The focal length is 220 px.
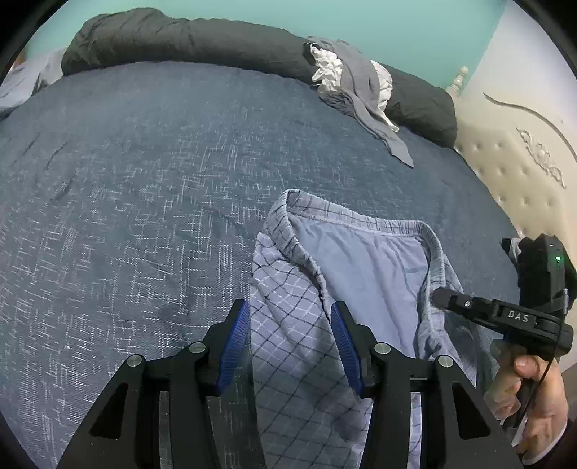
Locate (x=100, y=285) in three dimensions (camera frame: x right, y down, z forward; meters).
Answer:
(-0.133, 0.028, 0.112)

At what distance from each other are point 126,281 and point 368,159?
0.427 m

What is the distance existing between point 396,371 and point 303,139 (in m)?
0.351

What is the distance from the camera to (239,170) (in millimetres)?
231

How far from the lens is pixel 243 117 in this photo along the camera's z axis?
1.046ft

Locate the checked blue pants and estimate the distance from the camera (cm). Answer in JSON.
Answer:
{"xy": [296, 324], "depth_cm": 14.8}

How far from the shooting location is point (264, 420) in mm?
105

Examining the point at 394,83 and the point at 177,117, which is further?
the point at 394,83

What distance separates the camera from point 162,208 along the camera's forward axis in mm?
166

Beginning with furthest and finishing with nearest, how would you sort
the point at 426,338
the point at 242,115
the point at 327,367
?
the point at 242,115
the point at 426,338
the point at 327,367

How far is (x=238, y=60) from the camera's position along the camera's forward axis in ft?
1.704

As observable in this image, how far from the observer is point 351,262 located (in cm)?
20.4

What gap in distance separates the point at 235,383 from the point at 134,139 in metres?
0.288

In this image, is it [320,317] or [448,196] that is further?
[448,196]

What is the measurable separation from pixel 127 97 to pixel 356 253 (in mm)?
490

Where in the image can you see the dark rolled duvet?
(188, 39)

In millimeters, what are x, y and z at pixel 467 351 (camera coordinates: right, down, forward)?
(206, 123, 174)

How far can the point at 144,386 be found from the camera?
0.053 meters

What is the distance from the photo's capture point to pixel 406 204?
1.087 ft

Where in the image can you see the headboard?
(511, 152)

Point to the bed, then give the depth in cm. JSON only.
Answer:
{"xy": [126, 173], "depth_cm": 17.1}

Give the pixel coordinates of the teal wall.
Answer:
[360, 25]
